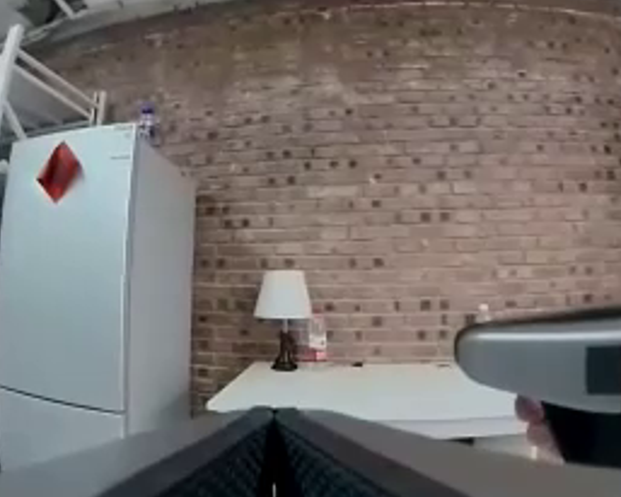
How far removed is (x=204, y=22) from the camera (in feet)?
5.37

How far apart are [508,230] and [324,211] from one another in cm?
75.7

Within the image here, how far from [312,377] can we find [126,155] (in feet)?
2.99

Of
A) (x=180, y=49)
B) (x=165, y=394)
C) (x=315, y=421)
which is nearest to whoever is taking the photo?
(x=315, y=421)

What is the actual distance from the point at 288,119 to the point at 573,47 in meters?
1.46

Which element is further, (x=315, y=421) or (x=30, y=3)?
(x=30, y=3)

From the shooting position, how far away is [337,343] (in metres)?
1.43

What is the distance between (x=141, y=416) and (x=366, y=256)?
989 mm

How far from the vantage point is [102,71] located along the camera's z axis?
5.439ft

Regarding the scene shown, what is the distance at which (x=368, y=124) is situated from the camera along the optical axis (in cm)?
151.2

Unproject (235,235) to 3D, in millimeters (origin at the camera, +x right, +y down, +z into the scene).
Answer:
(-313, -55, 1507)

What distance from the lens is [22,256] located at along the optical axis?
93.1 centimetres

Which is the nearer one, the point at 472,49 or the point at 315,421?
the point at 315,421

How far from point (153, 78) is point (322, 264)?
1.25 meters

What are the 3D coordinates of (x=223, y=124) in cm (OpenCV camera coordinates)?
(-38.7, -56.6, 156.3)

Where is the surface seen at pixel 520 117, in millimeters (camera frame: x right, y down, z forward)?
(933, -563, 1465)

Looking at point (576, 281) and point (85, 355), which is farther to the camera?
point (576, 281)

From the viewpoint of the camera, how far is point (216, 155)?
1.55 meters

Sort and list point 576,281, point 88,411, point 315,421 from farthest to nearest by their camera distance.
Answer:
1. point 576,281
2. point 88,411
3. point 315,421

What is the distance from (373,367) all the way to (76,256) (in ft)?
3.56

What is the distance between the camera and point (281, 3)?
1.61m

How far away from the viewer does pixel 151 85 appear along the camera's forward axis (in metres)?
1.62

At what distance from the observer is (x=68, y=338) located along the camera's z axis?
897 millimetres
